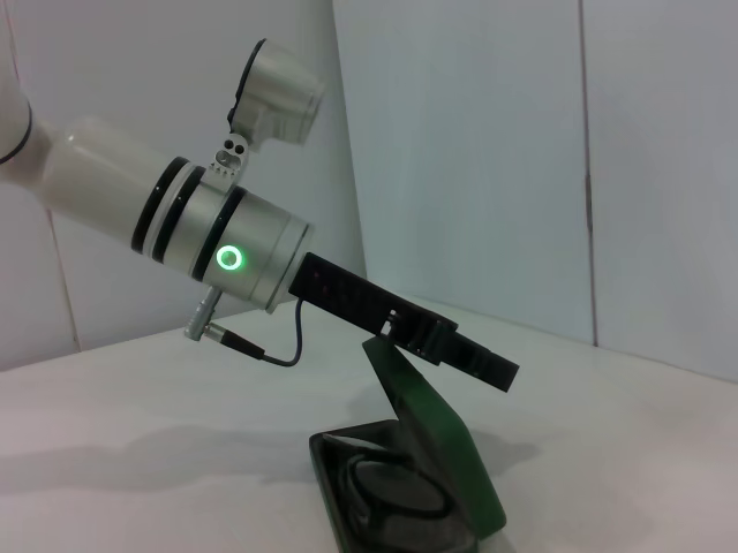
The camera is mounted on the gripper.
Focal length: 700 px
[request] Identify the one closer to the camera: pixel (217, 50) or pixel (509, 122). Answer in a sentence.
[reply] When pixel (217, 50) and pixel (509, 122) are compared by distance to the camera, the closer is pixel (509, 122).
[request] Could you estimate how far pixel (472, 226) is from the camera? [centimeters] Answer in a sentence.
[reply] Looking through the camera, pixel (472, 226) is about 73.2 cm away.
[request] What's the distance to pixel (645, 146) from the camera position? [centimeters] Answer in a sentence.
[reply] Pixel (645, 146) has a depth from the camera of 53.2 cm.
